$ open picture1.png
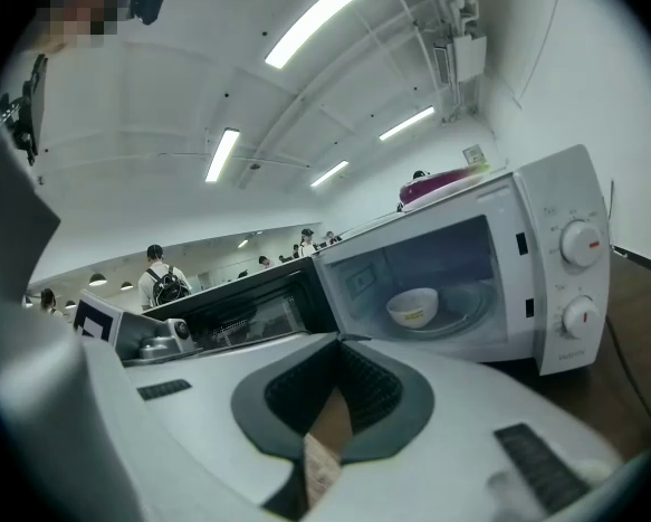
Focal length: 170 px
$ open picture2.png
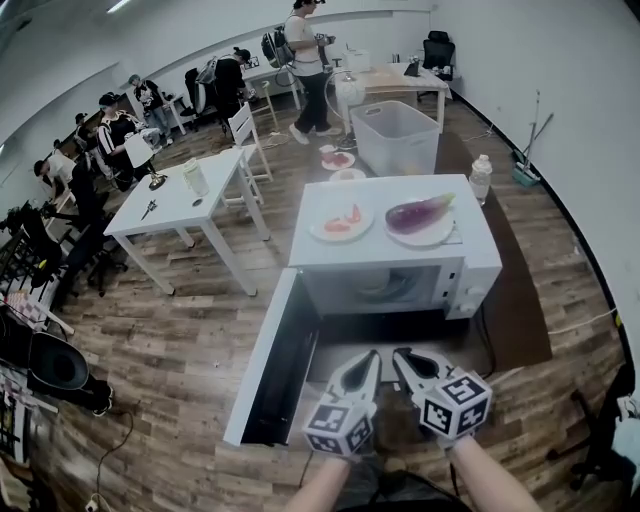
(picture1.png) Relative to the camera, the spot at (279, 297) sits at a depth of 0.31m.
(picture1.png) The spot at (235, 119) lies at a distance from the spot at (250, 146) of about 0.80m.
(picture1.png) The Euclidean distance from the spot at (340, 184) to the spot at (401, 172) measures 1.85m.
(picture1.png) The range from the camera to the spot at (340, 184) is 4.79m.
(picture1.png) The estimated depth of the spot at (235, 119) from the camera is 2.11m.
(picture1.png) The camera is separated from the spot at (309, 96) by 2.07m.
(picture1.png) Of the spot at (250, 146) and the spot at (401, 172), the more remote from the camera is the spot at (401, 172).
